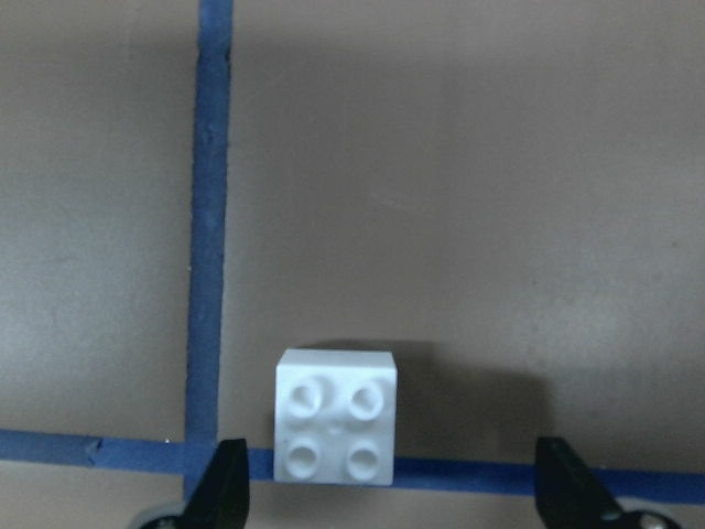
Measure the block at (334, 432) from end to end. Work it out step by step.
Actual size ≈ 3.7 cm
Opposite edges: (333, 483), (337, 351)
Apparent size = √((337 - 333)² + (483 - 351)²) = 132 px
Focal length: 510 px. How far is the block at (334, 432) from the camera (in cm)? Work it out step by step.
Distance = focal length · actual size / apparent size = 510 · 3.7 / 132 = 14.3 cm
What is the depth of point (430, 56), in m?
0.15
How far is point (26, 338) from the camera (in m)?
0.16
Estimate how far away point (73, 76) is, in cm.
15.5
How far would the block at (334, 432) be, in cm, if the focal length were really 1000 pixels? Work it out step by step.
Distance = focal length · actual size / apparent size = 1000 · 3.7 / 132 = 28.0 cm
